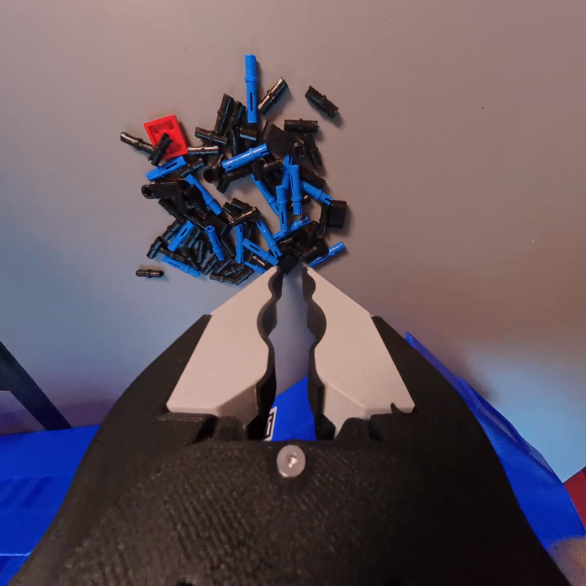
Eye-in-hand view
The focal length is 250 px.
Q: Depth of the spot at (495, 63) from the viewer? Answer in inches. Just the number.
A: 4.2
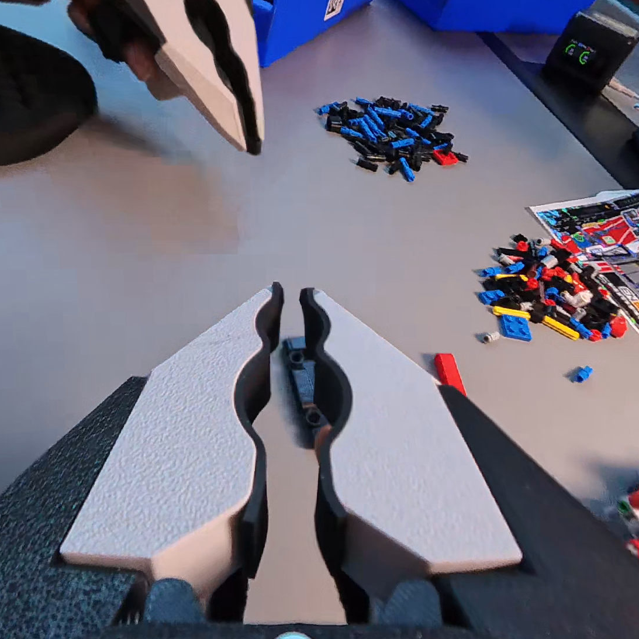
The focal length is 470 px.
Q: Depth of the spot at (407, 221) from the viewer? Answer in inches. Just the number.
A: 13.0
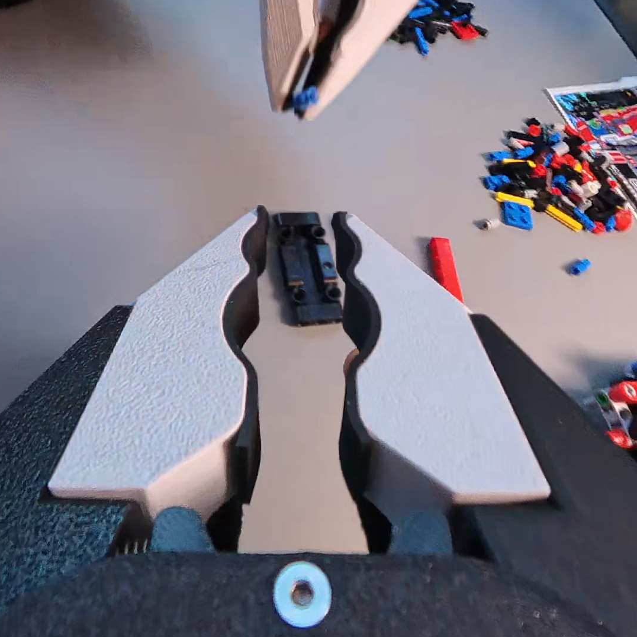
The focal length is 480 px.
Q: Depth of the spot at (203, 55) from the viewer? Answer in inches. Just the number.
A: 10.2
